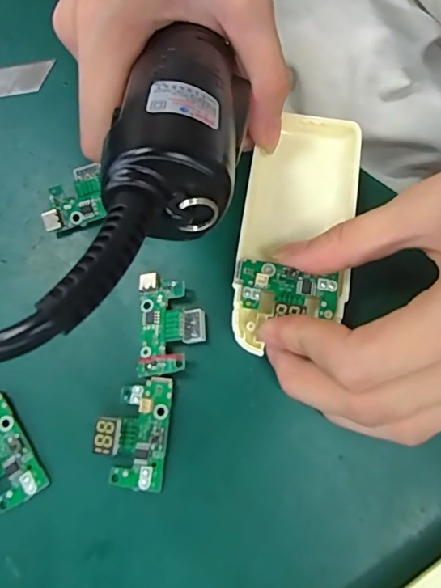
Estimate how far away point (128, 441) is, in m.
0.17
